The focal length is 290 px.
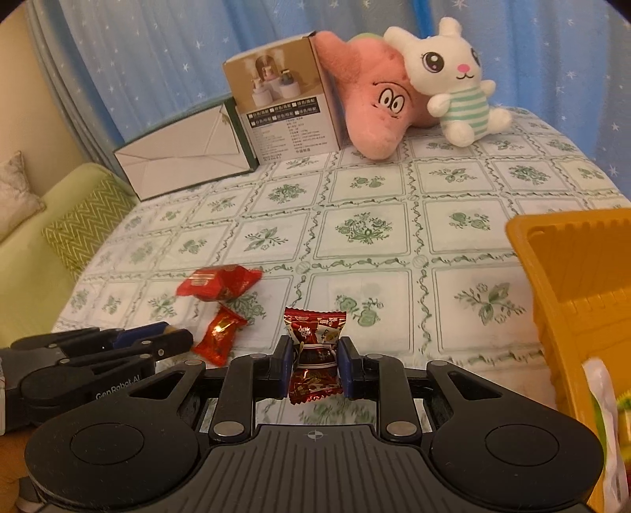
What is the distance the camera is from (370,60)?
328 millimetres

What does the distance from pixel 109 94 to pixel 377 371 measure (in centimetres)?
137.1

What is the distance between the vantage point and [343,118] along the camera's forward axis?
41.0cm

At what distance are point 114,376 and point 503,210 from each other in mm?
334

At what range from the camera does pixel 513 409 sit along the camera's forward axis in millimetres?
55

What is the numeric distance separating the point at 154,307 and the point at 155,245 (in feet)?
0.413

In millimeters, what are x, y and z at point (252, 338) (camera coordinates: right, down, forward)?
(-49, 51, 226)

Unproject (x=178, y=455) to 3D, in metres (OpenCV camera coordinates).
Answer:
(-0.027, 0.036, 0.045)

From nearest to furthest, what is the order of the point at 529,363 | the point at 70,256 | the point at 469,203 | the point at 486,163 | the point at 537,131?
the point at 529,363, the point at 469,203, the point at 486,163, the point at 537,131, the point at 70,256

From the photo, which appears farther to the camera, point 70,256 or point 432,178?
point 70,256

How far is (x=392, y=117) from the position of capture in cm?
34.7

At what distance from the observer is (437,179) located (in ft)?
0.988

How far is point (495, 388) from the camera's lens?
0.217ft

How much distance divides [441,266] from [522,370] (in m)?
0.106

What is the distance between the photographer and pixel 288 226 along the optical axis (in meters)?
0.311

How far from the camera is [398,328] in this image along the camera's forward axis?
0.197 metres

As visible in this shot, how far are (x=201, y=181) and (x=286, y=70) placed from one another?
9.29 inches

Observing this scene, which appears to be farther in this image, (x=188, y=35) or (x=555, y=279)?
(x=188, y=35)

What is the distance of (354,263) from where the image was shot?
25.0 cm

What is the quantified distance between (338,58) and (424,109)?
0.480 ft

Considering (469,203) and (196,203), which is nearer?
(469,203)

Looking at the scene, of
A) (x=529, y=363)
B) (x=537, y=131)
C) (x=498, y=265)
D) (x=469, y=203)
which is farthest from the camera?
(x=537, y=131)

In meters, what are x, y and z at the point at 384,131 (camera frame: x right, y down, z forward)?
(0.087, -0.176, 0.332)
